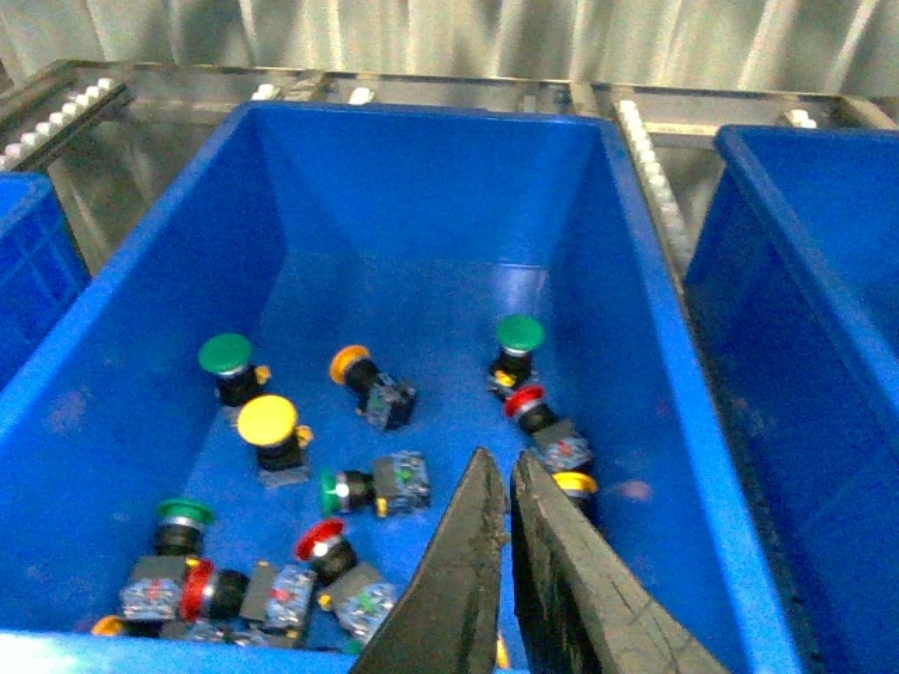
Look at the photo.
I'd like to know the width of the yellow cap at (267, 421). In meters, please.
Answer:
0.04 meters.
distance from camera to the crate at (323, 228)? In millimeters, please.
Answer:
621 millimeters.
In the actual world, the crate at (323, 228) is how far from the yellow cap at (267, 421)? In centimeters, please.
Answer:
29 centimeters.
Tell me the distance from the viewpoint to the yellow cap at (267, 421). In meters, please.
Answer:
0.39 meters.
